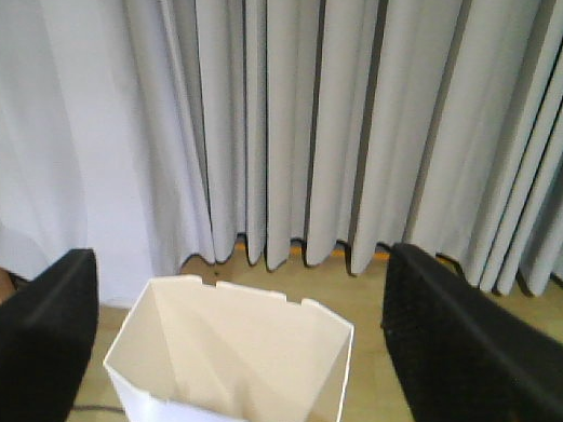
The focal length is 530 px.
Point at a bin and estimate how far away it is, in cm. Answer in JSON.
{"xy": [233, 353], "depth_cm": 88.4}
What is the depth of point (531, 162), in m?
1.08
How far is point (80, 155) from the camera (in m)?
1.09
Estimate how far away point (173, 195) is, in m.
1.24
